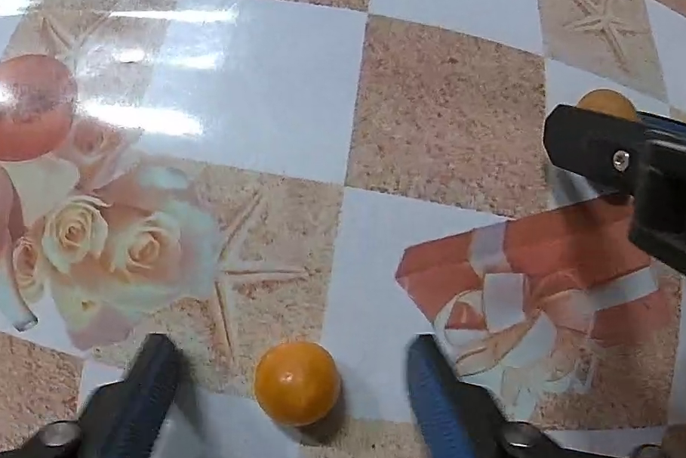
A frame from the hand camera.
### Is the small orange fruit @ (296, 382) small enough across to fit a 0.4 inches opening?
no

